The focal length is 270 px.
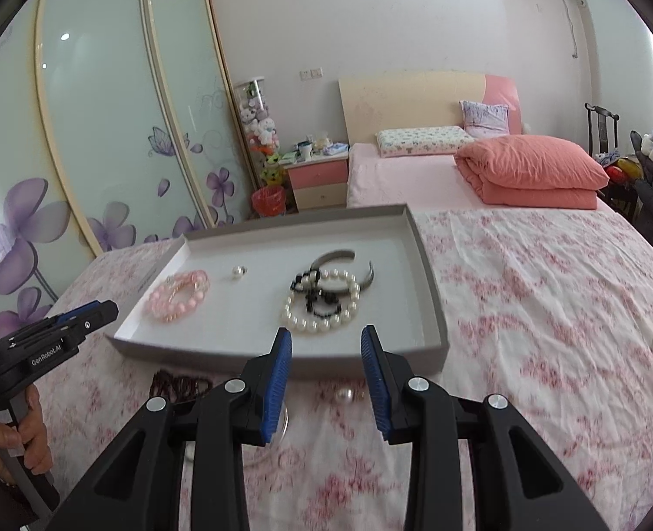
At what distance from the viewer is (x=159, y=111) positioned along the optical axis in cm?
109.6

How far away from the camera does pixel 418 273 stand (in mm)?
241

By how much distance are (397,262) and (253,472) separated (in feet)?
0.75

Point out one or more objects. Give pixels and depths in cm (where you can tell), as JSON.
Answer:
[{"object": "white pearl bracelet", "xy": [323, 311]}, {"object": "floral cloth", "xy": [544, 332], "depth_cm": 16.0}, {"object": "dark beaded bracelet", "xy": [179, 387]}, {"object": "small pearl earring", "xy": [239, 270], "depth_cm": 29.8}, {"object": "grey-rimmed white tray", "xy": [431, 289], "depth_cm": 19.6}, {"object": "silver cuff", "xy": [344, 258], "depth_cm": 28.9}]

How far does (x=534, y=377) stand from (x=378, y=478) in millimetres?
127

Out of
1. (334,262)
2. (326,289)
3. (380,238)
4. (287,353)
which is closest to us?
(287,353)

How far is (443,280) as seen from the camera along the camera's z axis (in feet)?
0.78

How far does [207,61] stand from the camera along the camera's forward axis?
4.719ft

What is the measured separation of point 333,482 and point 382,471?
0.03 metres

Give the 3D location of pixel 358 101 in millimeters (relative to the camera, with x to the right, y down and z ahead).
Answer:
(240, -1219, 1728)

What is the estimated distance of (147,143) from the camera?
1048 mm

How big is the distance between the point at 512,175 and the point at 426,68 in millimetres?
1370

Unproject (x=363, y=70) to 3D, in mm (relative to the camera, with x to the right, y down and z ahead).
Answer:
(279, -1474, 1623)

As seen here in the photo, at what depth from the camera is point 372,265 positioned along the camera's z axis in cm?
25.7

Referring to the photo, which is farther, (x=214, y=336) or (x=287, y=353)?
(x=214, y=336)

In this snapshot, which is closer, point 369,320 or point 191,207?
point 369,320

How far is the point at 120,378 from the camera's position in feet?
0.65

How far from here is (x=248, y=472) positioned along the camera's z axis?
0.419 feet
